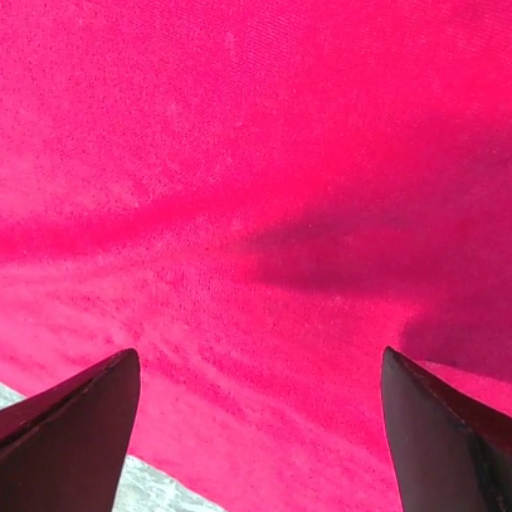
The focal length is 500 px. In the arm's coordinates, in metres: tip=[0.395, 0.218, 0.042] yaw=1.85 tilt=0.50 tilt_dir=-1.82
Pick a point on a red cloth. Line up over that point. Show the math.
Red cloth: at (256, 194)
Spot straight below the gripper: (290, 316)
Offset right in the image ≈ -0.012 m
Offset up in the image ≈ 0.043 m
Image right, in the arm's axes = (cos(yaw), sin(yaw)) = (cos(1.85), sin(1.85)) = (-0.276, 0.961)
Image up, in the arm's axes = (-sin(yaw), cos(yaw)) = (-0.961, -0.276)
Move = offset right × image right + offset up × image up = -0.012 × (-0.276, 0.961) + 0.043 × (-0.961, -0.276) = (-0.038, -0.023) m
Target = tip + move = (0.395, 0.218) + (-0.038, -0.023) = (0.357, 0.195) m
Length of the move = √((-0.038)² + (-0.023)²) = 0.044 m
Already lined up (within 0.02 m)? 0.044 ≥ 0.02, so no
